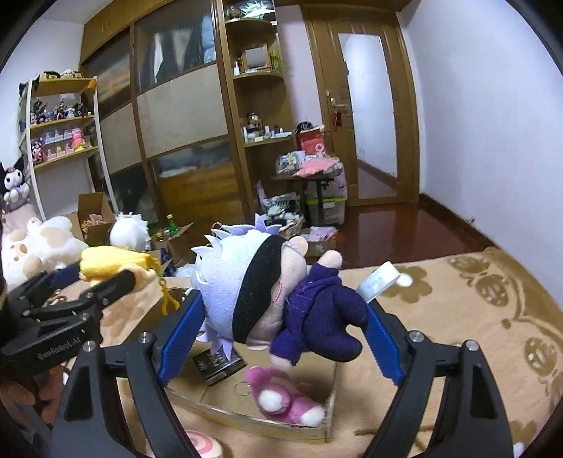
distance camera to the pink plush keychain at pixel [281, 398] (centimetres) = 13.6
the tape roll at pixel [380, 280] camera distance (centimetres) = 10.2
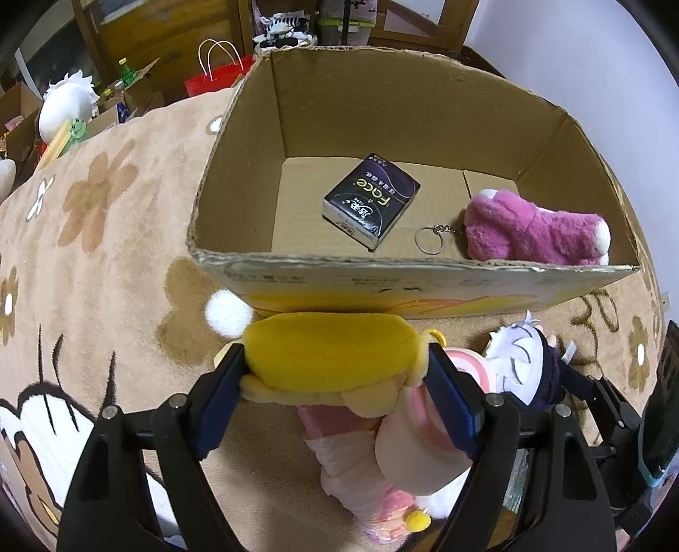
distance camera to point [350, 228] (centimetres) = 17.7
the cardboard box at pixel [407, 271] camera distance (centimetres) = 7.1
